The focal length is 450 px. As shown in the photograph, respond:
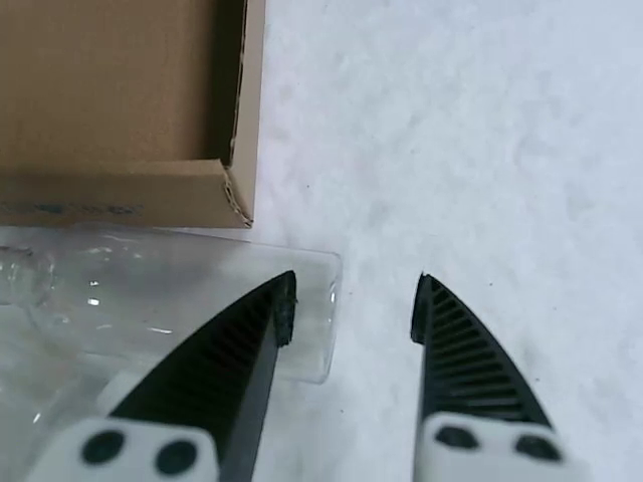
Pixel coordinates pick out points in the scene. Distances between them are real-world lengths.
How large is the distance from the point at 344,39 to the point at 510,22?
0.252ft

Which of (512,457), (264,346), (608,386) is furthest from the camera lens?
(608,386)

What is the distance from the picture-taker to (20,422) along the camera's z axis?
6.21 inches

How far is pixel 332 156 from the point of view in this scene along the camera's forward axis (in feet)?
0.608

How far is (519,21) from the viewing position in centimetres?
20.7

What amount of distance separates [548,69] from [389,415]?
0.161 meters

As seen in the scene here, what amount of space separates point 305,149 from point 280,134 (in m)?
0.013

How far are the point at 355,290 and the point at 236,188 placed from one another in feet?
0.197

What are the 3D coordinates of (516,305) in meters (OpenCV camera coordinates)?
(0.069, 0.024, 0.169)

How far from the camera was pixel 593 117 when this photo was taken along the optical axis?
0.634ft

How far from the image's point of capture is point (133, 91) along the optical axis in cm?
19.1

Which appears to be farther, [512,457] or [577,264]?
[577,264]

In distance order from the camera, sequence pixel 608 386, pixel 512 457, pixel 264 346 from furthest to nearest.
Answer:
pixel 608 386 → pixel 264 346 → pixel 512 457

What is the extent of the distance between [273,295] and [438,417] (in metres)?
0.060

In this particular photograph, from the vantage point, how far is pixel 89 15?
0.202m

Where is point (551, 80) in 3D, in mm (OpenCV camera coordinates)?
(95, -70, 198)

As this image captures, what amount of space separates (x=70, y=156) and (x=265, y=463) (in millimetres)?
139

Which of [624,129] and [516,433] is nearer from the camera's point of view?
[516,433]

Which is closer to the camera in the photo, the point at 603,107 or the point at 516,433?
the point at 516,433

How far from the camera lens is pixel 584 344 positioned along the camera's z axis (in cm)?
16.6

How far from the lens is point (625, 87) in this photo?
19.8 centimetres

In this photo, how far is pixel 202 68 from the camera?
19.5 cm

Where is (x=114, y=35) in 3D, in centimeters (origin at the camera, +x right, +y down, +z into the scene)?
(-9.6, -9.0, 19.9)
